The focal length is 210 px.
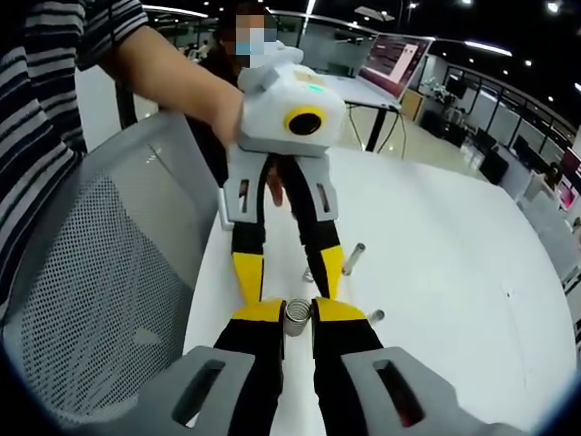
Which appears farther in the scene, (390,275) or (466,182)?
(466,182)

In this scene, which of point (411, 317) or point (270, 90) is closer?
point (270, 90)

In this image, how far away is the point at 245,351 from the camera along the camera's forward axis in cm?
6.3

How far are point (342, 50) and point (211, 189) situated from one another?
5168mm

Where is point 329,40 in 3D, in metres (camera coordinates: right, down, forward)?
(0.891, -4.013, 3.505)

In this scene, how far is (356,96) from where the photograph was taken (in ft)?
1.608

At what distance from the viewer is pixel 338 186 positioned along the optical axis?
16.63 inches

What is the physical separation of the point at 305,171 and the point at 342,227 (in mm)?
194

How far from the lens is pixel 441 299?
252 millimetres

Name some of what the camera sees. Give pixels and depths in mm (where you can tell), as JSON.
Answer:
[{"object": "spring", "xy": [295, 312], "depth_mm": 115}, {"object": "grey mesh chair", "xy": [94, 272]}]

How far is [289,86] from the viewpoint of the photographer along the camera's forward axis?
0.110 meters

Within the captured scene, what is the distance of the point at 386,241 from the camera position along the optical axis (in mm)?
328

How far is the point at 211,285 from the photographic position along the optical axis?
0.240 m

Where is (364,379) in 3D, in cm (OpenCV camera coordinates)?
(2.1, 4.6, 4.4)

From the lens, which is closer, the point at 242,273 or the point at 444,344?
the point at 242,273

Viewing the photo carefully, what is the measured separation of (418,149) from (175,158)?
3524 mm

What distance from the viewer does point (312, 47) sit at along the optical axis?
366.1 cm

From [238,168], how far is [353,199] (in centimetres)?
29.4
